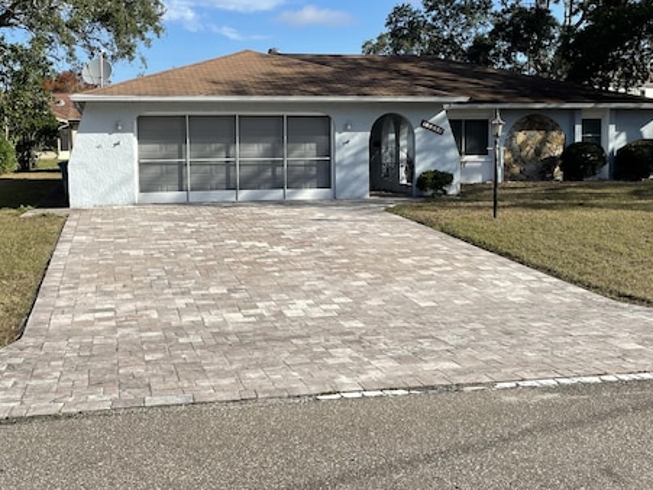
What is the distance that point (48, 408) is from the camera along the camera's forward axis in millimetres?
4808

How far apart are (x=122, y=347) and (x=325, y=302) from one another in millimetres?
2546

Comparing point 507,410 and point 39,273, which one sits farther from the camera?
point 39,273

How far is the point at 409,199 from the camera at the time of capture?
18.6m

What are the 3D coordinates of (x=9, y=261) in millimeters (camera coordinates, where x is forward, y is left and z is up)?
(10271, 4428, -228)

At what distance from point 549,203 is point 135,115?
9697 mm

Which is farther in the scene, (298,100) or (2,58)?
(2,58)

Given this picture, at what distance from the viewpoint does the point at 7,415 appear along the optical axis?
4675 mm

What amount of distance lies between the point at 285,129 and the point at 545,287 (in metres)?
10.3

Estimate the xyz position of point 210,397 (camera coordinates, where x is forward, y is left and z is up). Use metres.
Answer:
(5.03, 0.79, -1.04)

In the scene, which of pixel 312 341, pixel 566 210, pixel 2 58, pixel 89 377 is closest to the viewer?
pixel 89 377

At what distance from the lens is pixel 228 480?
373cm

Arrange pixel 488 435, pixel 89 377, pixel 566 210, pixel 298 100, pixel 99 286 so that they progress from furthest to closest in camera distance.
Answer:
pixel 298 100 → pixel 566 210 → pixel 99 286 → pixel 89 377 → pixel 488 435

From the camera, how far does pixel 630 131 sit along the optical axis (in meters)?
23.2

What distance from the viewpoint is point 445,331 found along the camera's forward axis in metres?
7.05

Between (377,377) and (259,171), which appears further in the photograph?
(259,171)

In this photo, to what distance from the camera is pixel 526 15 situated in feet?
126

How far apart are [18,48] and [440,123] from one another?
902 inches

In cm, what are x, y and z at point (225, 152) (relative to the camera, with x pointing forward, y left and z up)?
(1791, 249, 227)

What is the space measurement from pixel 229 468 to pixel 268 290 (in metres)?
4.92

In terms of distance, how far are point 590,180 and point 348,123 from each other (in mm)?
8352

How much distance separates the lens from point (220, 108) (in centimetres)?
1756

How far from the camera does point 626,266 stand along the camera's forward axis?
10.2 m
